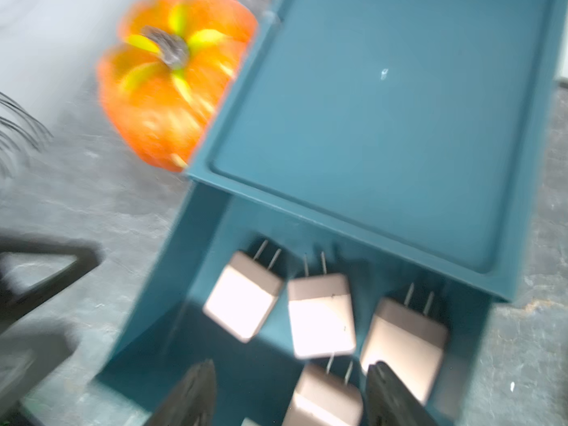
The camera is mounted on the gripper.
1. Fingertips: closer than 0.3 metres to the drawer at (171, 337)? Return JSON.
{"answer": true}
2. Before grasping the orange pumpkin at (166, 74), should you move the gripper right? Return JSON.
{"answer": false}
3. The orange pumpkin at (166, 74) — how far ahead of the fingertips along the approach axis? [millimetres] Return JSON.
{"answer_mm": 287}
